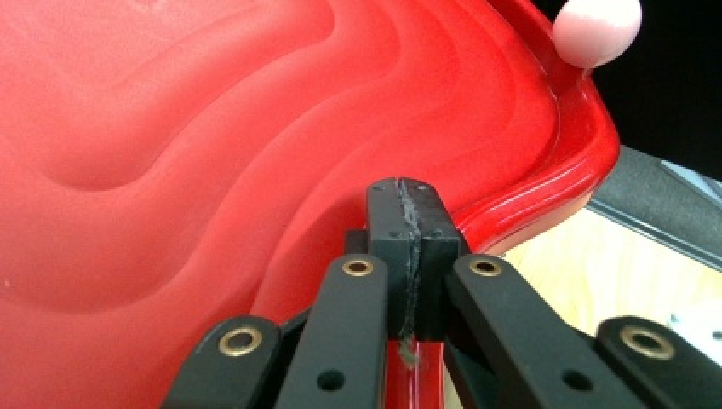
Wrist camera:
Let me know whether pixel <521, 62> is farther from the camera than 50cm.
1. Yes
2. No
2.
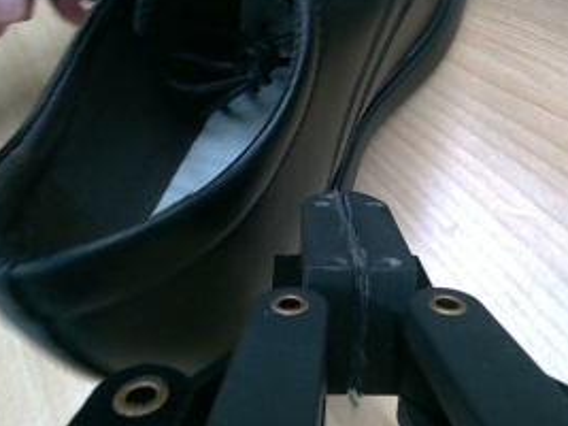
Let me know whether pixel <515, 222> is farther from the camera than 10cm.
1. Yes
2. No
1.
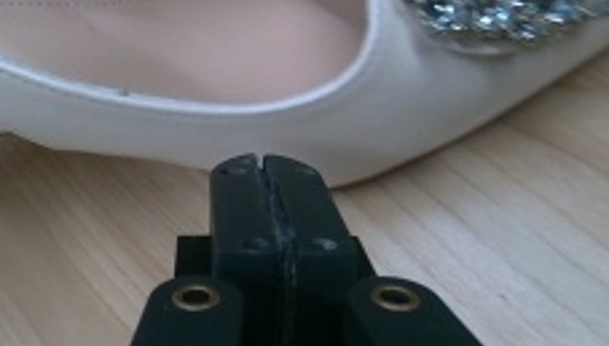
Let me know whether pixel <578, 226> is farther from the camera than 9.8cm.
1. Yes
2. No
1.
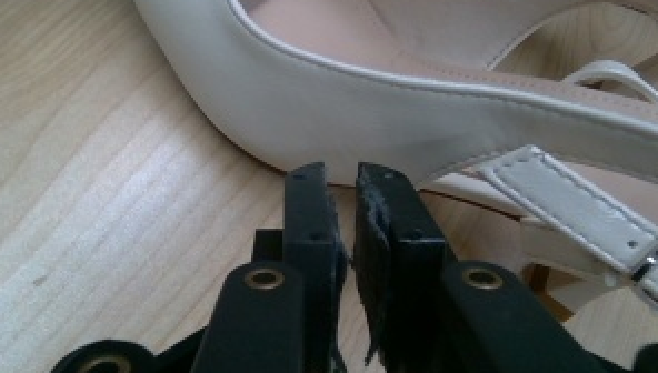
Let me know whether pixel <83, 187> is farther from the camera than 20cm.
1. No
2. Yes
1.
